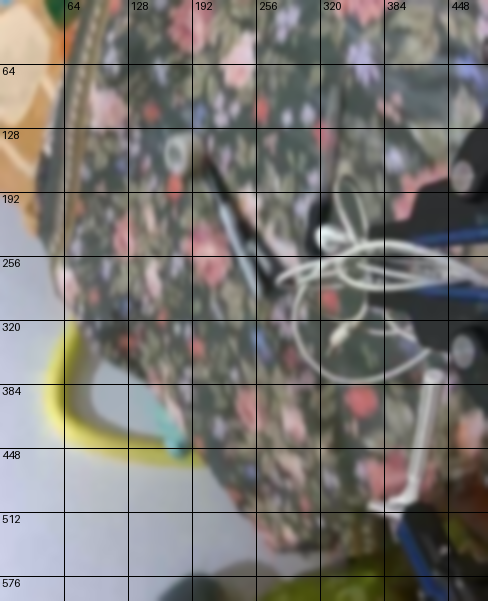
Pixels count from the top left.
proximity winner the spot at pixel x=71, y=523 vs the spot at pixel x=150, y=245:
the spot at pixel x=150, y=245
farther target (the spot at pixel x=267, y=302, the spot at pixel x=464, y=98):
the spot at pixel x=267, y=302
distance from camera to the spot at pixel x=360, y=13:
0.216 metres
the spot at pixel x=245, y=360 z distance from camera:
0.387 metres
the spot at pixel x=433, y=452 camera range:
0.283 metres
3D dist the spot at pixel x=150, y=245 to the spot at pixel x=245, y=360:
0.182 metres
